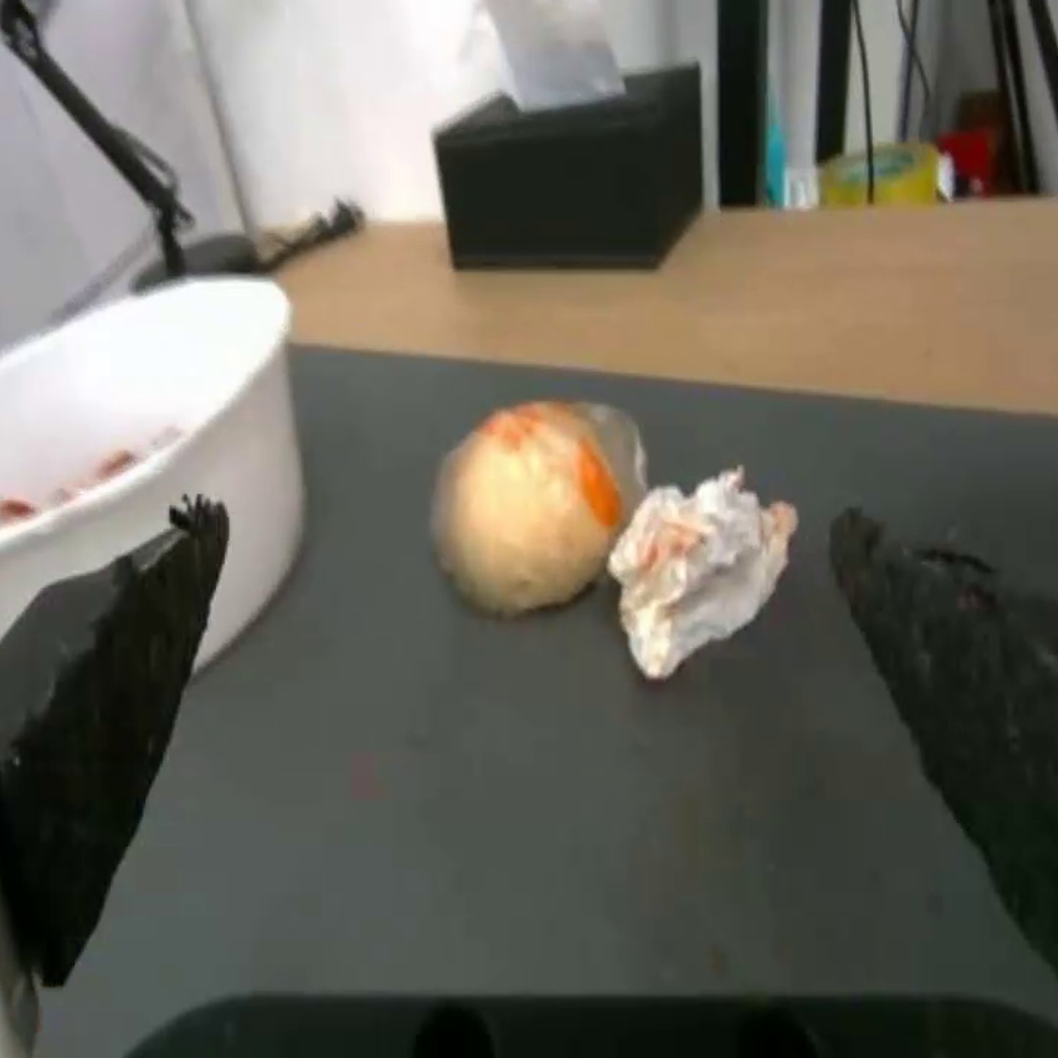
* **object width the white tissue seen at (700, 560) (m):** 0.058
